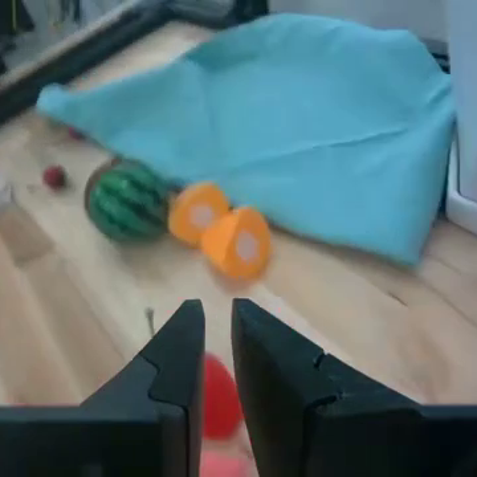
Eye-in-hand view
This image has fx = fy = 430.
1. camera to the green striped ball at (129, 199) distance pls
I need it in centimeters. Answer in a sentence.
From the viewpoint of this photo, the green striped ball at (129, 199) is 29.5cm away.
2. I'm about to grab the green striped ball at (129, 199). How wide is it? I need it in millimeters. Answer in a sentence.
From the image, the width of the green striped ball at (129, 199) is estimated at 57mm.
